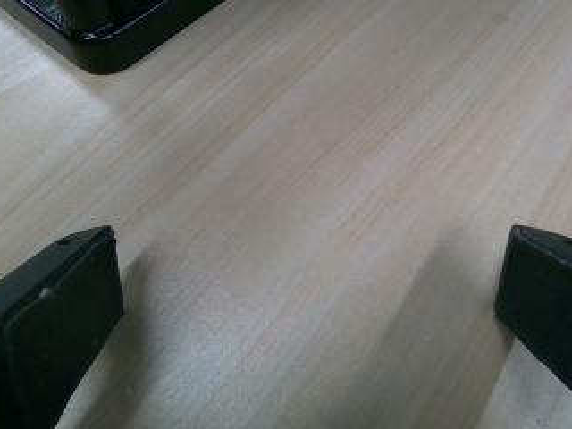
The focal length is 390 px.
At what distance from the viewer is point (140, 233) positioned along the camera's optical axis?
10.7 cm

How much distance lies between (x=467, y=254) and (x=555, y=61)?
0.287 ft

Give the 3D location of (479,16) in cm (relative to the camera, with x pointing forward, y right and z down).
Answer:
(15.1, 7.4, -7.6)

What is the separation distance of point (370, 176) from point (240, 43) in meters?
0.069

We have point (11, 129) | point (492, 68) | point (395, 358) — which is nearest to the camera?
point (395, 358)

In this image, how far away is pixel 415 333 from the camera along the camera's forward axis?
0.099 meters

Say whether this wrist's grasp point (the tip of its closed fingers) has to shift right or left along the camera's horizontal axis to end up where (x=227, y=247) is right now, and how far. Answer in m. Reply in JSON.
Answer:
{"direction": "left", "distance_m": 0.021}

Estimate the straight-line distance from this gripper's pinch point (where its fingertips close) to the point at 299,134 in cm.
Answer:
3.4

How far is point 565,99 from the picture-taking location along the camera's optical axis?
0.135m

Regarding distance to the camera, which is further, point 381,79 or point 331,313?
point 381,79

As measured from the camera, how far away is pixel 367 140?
0.407 feet

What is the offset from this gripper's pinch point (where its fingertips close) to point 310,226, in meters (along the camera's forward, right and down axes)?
(-0.004, 0.002, -0.004)

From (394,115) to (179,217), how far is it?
0.076m

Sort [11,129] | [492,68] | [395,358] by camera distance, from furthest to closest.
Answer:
[492,68] > [11,129] > [395,358]

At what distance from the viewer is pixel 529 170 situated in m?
0.122

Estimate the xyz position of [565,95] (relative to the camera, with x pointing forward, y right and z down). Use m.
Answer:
(0.136, 0.095, -0.041)

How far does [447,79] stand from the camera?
0.449 ft

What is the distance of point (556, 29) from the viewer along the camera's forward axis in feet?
0.493

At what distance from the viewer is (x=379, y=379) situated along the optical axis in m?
0.094

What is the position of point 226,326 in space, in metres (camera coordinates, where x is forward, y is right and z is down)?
(0.097, -0.015, 0.028)

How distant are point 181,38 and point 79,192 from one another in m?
0.068

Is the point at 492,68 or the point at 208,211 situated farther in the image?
the point at 492,68

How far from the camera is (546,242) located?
0.078m

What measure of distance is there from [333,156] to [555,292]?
0.067 m

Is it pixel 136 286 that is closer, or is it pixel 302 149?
pixel 136 286

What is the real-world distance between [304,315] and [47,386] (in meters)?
0.058

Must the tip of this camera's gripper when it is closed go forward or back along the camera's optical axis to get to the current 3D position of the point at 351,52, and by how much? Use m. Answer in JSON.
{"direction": "forward", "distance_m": 0.026}
